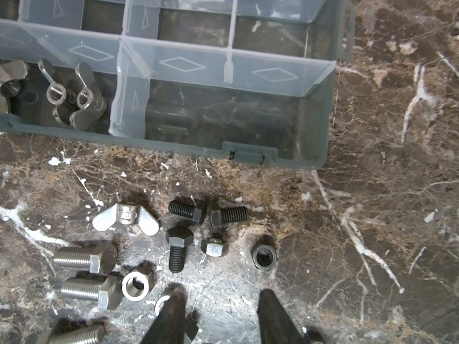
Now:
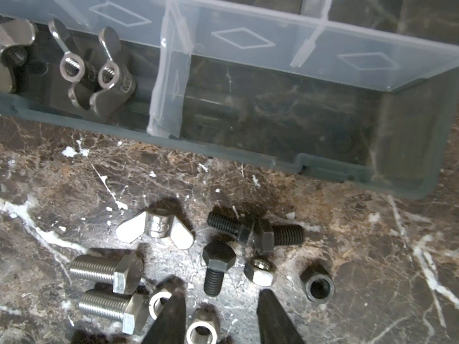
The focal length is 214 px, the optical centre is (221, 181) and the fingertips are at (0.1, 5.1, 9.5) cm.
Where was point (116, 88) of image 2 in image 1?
[90, 107]
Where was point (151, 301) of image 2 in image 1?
[123, 281]
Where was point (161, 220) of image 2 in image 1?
[129, 209]
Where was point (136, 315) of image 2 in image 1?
[110, 293]
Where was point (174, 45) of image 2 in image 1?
[129, 72]
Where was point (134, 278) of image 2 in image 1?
[110, 264]
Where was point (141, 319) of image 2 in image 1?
[116, 299]
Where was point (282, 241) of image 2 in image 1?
[228, 218]
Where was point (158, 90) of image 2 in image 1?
[116, 103]
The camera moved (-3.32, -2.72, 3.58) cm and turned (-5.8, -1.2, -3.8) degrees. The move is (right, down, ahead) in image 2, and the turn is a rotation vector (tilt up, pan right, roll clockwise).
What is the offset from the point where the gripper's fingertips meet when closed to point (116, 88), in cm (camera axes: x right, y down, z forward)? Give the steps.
Same point in image 1: (90, 107)
Lens distortion: small
Corrected for the turn = (90, 107) rotated by (5.8, 1.2, 3.8) degrees = (97, 74)
Disparity in x = 97 − 116 = -19 px
Pixels from centre = 97 − 221 = -124 px
Depth = (focal length × move right − pixels from centre × move ahead) ÷ disparity = (214 × (-3.32) − (-124) × 3.58) ÷ (-19) = (-710.48 − (-443.92)) ÷ (-19) = -266.56 ÷ (-19) = 14.0 cm
Right of the camera ≈ -6.9 cm
Down from the camera ≈ -5.6 cm
Offset = (right, down, depth) − fingertips = (-6.9, -5.6, 14.0) − (0.1, 5.1, 9.5) = (-7.0, -10.7, 4.5) cm
Would closing now pinch that exact spot? no
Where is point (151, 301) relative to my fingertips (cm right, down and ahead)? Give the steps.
Same point in image 1: (123, 281)
Lens distortion: small
Corrected for the turn = (123, 281) rotated by (5.8, 1.2, 3.8) degrees = (127, 249)
Disparity in y = 249 − 301 = -52 px
Pixels from centre = 249 − 181 = 68 px
Depth = (focal length × move down − pixels from centre × move ahead) ÷ disparity = (214 × (-2.72) − 68 × 3.58) ÷ (-52) = (-582.08 − 243.44) ÷ (-52) = -825.52 ÷ (-52) = 15.9 cm
Right of the camera ≈ -5.2 cm
Down from the camera ≈ 8.3 cm
Offset = (right, down, depth) − fingertips = (-5.2, 8.3, 15.9) − (0.1, 5.1, 9.5) = (-5.3, 3.2, 6.4) cm
Would closing now pinch that exact spot? no
